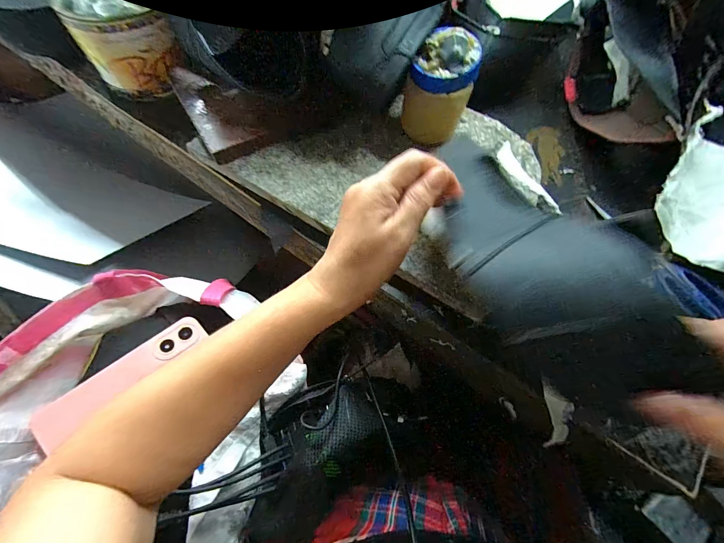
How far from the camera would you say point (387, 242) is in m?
0.219

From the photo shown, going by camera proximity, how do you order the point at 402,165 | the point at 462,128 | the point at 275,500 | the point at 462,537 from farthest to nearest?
the point at 462,128, the point at 275,500, the point at 462,537, the point at 402,165

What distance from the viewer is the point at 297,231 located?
15.27 inches

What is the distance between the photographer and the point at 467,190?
0.934 ft

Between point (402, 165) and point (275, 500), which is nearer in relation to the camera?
point (402, 165)

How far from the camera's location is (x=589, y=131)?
445 millimetres

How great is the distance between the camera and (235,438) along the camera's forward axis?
0.356m

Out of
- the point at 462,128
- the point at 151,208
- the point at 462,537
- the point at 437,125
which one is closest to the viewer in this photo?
the point at 462,537

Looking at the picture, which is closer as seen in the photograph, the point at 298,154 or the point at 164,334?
the point at 164,334

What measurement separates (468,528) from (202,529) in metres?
0.262

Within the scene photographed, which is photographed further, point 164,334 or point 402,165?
point 164,334

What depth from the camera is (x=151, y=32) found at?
0.409m

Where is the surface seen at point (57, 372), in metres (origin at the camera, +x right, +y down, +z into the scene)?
(-0.368, 0.121, 0.398)

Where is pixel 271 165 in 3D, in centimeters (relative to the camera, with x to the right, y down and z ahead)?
(-11.0, -13.0, 40.2)

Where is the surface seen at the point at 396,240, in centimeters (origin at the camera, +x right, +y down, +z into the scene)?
(2.3, -2.1, 22.0)

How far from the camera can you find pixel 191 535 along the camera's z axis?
318 millimetres

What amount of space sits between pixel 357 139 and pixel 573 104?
351 mm

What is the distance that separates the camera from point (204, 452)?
0.815ft

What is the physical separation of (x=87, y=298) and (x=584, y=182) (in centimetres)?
63.3

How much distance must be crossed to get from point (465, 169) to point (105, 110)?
57.5 centimetres

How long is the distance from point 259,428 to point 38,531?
0.216m

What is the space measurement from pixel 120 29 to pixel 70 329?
0.358m

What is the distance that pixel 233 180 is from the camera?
40.2cm
